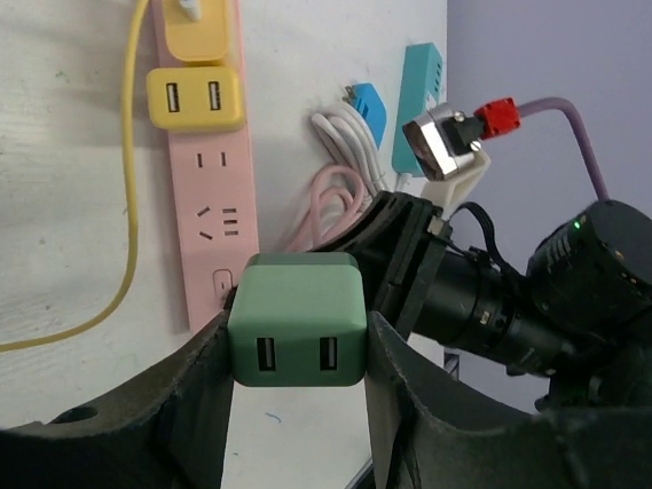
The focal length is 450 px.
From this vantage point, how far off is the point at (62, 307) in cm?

21.3

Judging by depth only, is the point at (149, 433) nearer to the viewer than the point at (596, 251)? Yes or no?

yes

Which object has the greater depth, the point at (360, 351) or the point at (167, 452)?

point at (360, 351)

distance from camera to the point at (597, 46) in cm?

62.0

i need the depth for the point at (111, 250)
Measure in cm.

23.2

